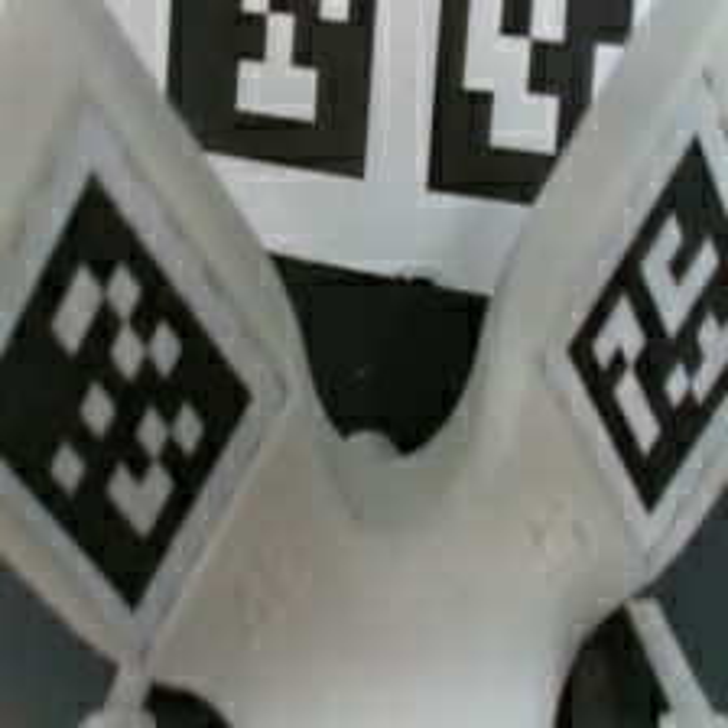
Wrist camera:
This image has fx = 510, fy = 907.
The 3D distance between the surface at 404,651 and the surface at 404,349 comes to 5 cm.
The image puts the surface at 492,271 at a depth of 11 cm.
For the surface at 570,53 versus the surface at 404,651, the deeper object is the surface at 570,53.
Along the camera's viewing axis, the surface at 391,404 is 11 cm out.
The z-distance from the camera to the surface at 550,108 is 10 cm.
The Euclidean distance from the surface at 424,43 to the surface at 492,271 measures 3 cm.
Between the surface at 570,53 and the surface at 391,404, the distance is 5 cm.
